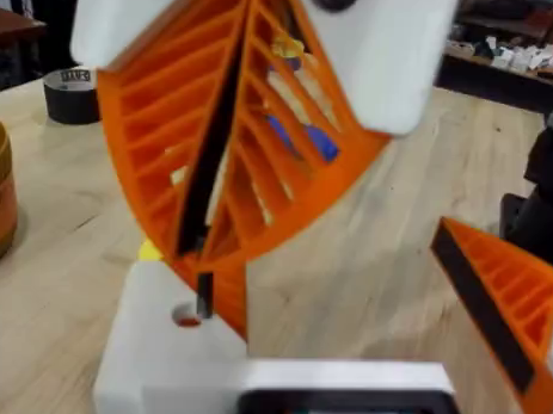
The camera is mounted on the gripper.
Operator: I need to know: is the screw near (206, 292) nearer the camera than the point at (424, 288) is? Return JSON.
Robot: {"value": true}
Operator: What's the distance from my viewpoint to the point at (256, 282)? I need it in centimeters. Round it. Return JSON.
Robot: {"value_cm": 39}
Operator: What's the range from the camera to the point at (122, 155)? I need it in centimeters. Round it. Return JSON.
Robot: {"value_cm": 14}
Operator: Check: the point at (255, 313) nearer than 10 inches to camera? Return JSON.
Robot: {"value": false}
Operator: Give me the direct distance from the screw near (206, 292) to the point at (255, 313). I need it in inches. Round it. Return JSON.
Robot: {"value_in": 10}
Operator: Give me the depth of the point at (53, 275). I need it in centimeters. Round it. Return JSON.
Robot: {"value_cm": 36}
